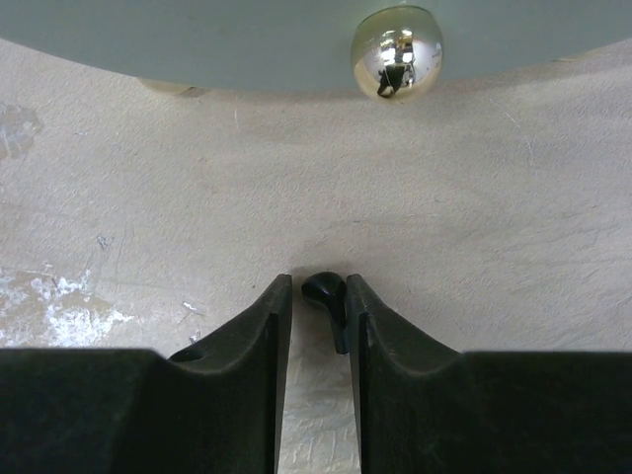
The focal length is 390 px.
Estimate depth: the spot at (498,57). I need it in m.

0.111 metres

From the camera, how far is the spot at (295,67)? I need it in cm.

11.2 centimetres

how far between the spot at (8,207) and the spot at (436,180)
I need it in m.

0.174 metres

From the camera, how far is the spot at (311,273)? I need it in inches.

6.1 inches

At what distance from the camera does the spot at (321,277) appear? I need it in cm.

15.2 centimetres

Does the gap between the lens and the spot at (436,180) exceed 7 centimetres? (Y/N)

Y

